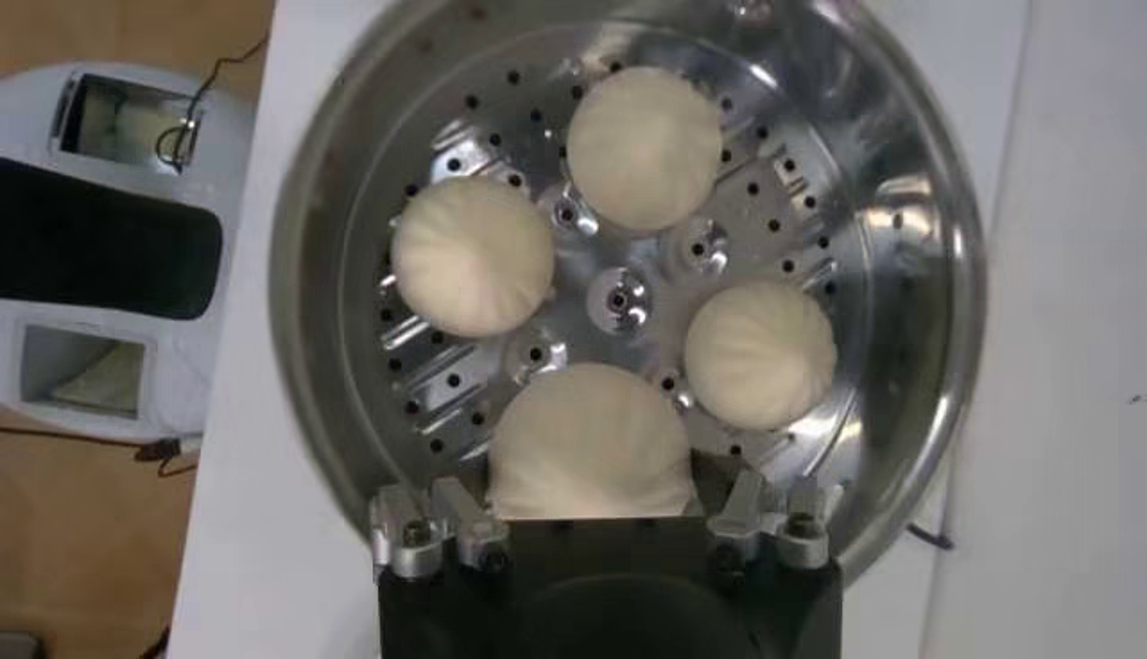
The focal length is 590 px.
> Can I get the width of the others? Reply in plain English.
Side to side, the width of the others is about 0.073 m.
